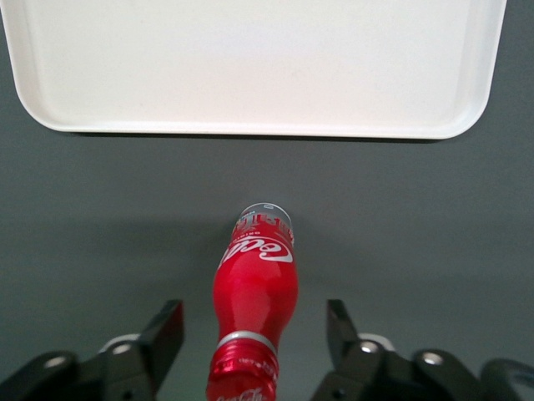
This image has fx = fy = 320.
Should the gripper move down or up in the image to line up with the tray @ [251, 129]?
up
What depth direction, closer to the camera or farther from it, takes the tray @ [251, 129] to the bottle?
closer
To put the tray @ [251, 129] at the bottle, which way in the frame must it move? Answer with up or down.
down
